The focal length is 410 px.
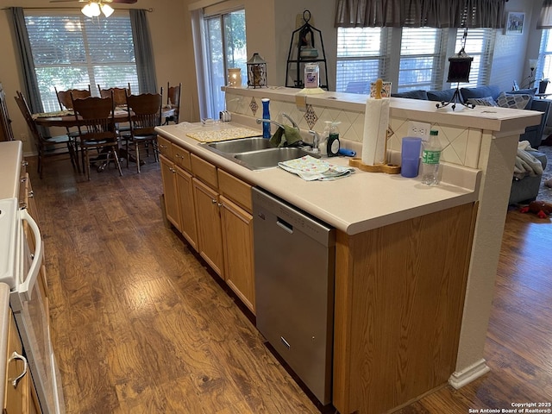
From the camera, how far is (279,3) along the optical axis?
187 inches

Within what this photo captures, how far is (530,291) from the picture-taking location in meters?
2.48

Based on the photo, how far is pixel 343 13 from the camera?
5.20 meters

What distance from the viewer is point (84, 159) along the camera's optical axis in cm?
574

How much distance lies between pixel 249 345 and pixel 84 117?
12.9ft

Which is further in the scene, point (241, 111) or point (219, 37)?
point (219, 37)

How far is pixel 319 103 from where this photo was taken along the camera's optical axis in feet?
7.70

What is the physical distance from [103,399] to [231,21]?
544 cm

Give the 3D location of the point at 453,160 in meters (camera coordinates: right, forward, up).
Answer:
(0.69, 1.62, 0.18)

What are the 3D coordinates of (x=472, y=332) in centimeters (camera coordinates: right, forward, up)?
(84, 178, -54)

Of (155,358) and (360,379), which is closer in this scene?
(360,379)

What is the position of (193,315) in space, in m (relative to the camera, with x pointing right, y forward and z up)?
(-0.47, 2.37, -0.62)

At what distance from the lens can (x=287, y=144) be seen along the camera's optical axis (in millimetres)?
2426

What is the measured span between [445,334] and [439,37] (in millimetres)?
6072

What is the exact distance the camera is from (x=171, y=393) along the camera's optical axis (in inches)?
71.4

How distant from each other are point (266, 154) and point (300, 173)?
0.64 m

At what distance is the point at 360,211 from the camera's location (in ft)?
4.56

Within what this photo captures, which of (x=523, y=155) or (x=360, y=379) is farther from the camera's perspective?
(x=523, y=155)

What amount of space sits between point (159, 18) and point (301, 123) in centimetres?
550

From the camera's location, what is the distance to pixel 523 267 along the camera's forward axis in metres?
2.75

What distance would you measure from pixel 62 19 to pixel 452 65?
6454 millimetres

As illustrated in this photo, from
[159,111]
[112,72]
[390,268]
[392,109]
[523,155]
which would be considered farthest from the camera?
[112,72]

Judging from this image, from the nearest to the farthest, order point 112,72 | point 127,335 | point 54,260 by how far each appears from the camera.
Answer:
point 127,335 < point 54,260 < point 112,72
